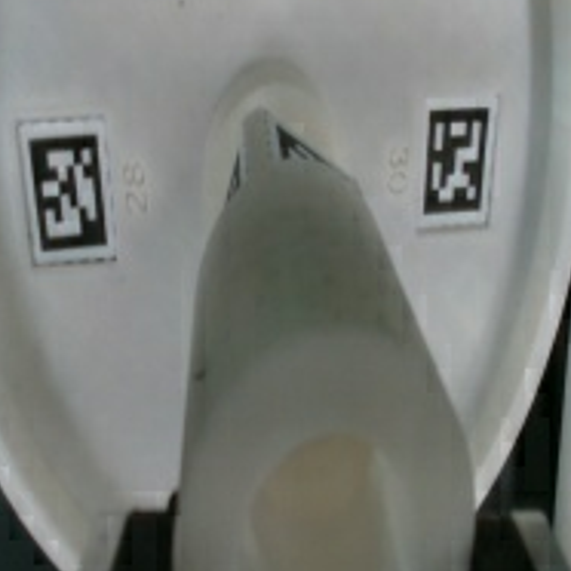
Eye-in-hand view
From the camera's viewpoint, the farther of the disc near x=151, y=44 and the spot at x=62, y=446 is the spot at x=62, y=446.
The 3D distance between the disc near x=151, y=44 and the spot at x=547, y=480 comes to 18.2 cm.
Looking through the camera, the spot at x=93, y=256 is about 16.0 cm away.
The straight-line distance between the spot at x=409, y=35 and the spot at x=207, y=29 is 6.5 cm.
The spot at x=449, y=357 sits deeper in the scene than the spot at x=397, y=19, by 2.8 cm.
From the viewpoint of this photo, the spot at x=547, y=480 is 20.3 cm away.
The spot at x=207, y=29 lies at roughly 15.0 cm from the camera.
